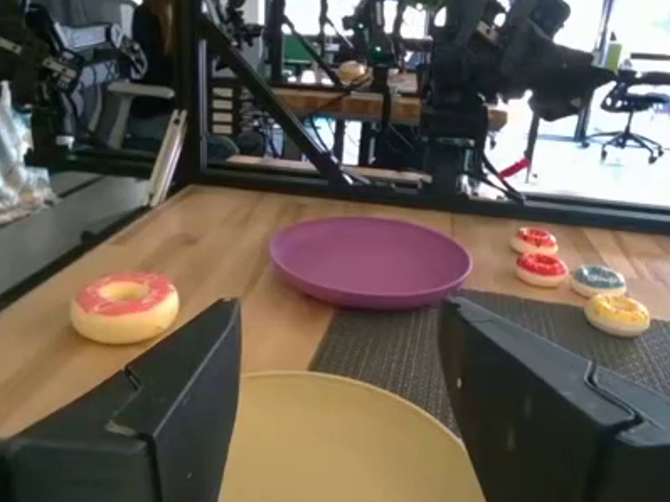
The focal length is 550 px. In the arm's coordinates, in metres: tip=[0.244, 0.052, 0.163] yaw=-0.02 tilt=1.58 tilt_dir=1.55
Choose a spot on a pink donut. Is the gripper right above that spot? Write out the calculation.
Pink donut: pixel (123, 307)
Going straight down, the gripper lands: below the picture
Gap right in the picture ≈ -0.145 m
Gap up in the picture ≈ 0.281 m
Picture right, in the arm's axes = (cos(yaw), sin(yaw)) = (cos(-0.02), sin(-0.02)) = (1.000, -0.020)
Picture up, in the arm's axes = (-sin(yaw), cos(yaw)) = (0.020, 1.000)
Move = gap right · picture right + gap up · picture up = -0.145 · (1.000, -0.020) + 0.281 · (0.020, 1.000) = (-0.139, 0.284) m
New position = tip + move = (0.244, 0.052) + (-0.139, 0.284) = (0.105, 0.336) m
Distance to move = √((-0.139)² + 0.284²) = 0.316 m
Lined up (within 0.02 m)? 0.316 ≥ 0.02, so no
